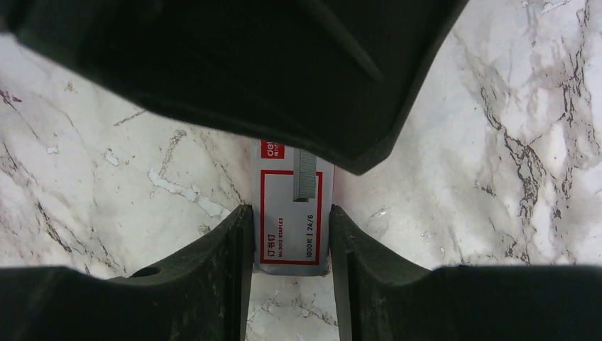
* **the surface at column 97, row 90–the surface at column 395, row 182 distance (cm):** 15.0
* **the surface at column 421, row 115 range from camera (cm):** 14.2
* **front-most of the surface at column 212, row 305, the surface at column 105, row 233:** surface at column 212, row 305
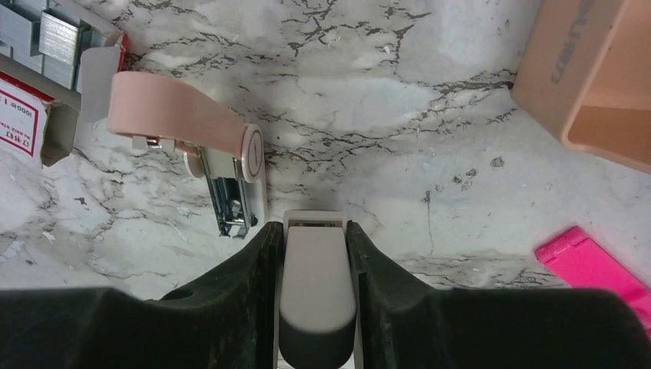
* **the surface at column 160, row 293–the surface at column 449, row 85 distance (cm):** 22.3
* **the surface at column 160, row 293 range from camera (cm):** 23.0
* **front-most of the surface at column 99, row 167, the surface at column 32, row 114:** surface at column 32, row 114
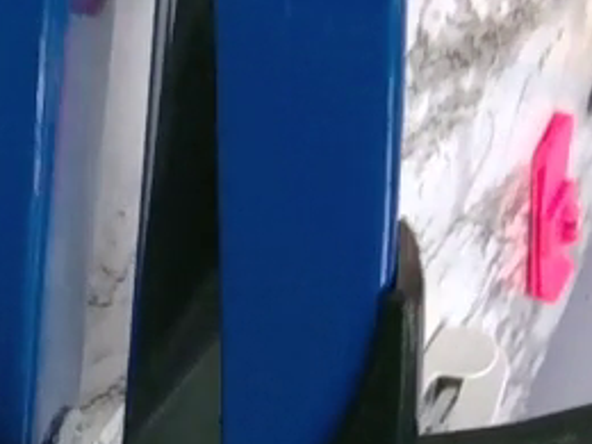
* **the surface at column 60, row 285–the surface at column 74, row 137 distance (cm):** 2.0
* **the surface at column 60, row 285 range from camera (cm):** 13.1
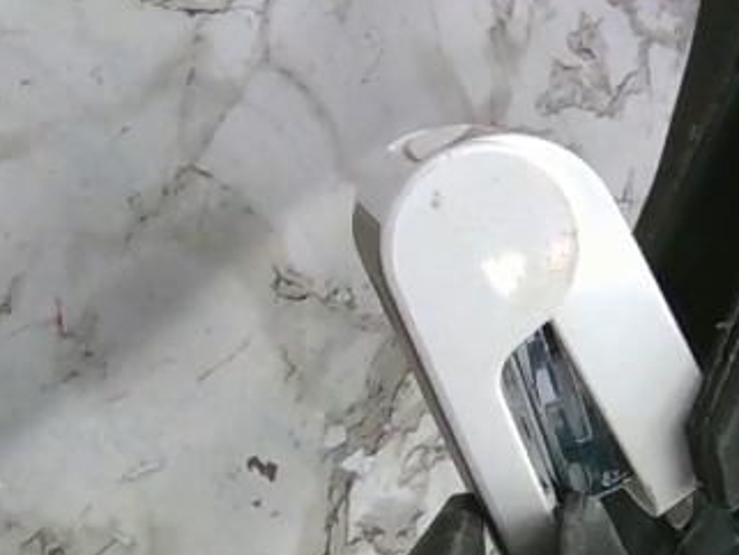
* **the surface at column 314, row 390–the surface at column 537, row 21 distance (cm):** 18.4
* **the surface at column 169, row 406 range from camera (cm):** 23.3
